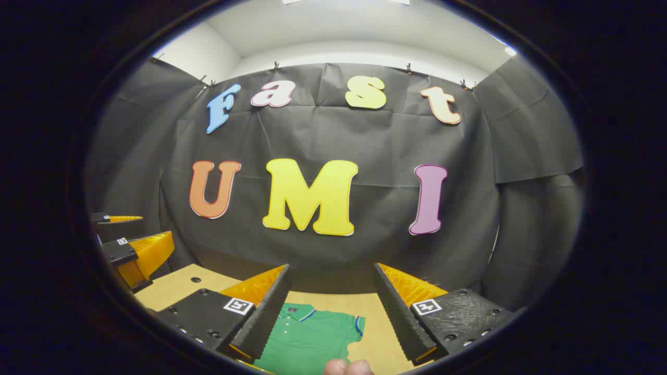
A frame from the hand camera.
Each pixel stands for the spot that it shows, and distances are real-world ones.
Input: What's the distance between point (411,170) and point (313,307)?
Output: 71.8 cm.
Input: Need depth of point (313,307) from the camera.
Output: 49.6 cm.
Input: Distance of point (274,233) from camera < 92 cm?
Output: Yes.
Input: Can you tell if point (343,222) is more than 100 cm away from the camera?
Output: No.
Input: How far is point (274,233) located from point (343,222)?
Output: 26.0 cm.
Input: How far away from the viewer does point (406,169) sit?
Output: 59.8 cm.
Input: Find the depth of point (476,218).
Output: 54.4 cm.
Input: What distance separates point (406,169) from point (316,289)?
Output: 66.9 cm.
